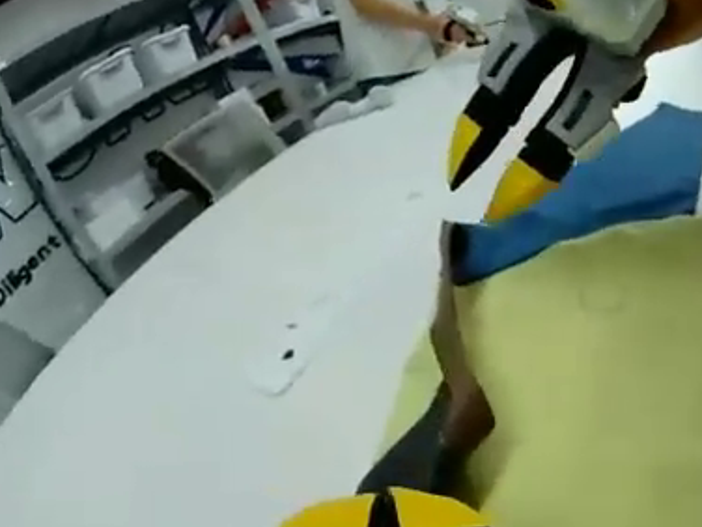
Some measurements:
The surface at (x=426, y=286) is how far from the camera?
Roughly 0.275 meters
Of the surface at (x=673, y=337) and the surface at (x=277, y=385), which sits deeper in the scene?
The surface at (x=277, y=385)
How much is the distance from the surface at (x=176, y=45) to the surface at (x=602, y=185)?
Roughly 2.151 meters
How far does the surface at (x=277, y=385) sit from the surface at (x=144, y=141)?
Roughly 2.486 meters
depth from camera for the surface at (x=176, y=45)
Roughly 1.739 meters
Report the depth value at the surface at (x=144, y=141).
Roughly 2.209 meters
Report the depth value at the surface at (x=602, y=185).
Roughly 0.285 meters
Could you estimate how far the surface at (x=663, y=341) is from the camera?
Roughly 0.151 meters
